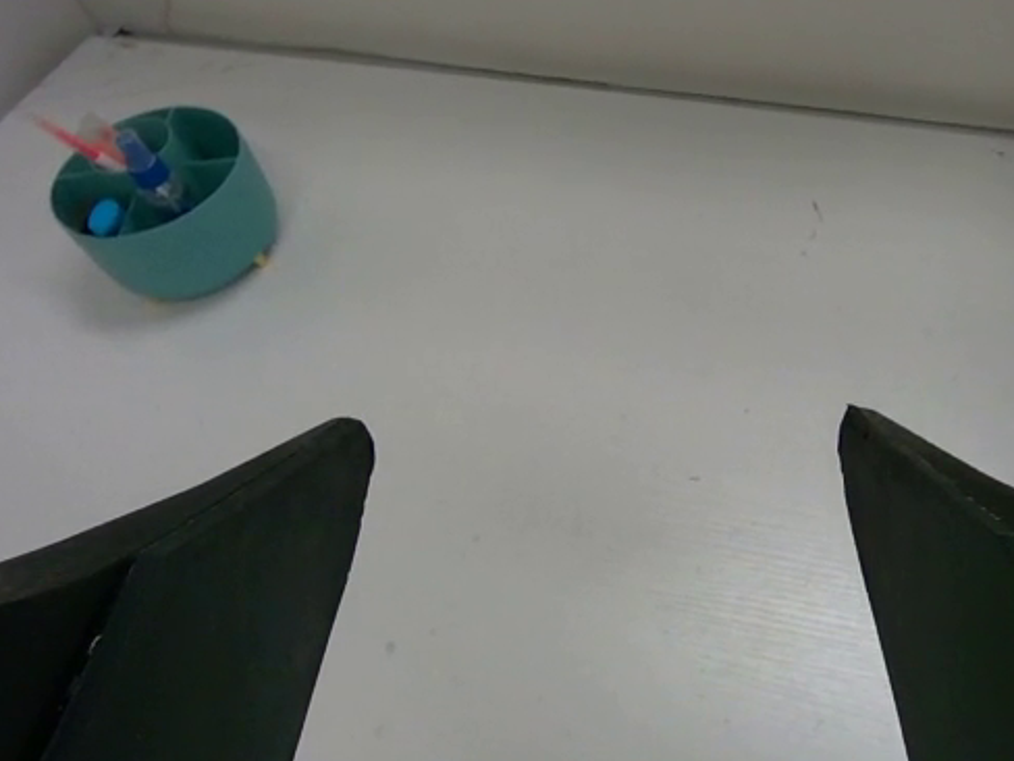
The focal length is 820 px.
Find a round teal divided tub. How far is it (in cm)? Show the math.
Position in the image: (167, 256)
Edges: (92, 257), (249, 152)
Size in the image = √((249 − 92)² + (257 − 152)²) = 189 px
Actual size ≈ 13.8 cm
Depth = focal length × actual size ÷ size in the image = 820 × 13.8 ÷ 189 = 59.9 cm
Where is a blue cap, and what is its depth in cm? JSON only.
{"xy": [102, 219], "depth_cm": 59.9}
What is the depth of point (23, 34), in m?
0.886
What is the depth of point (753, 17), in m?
0.728
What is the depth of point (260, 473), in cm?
11.1
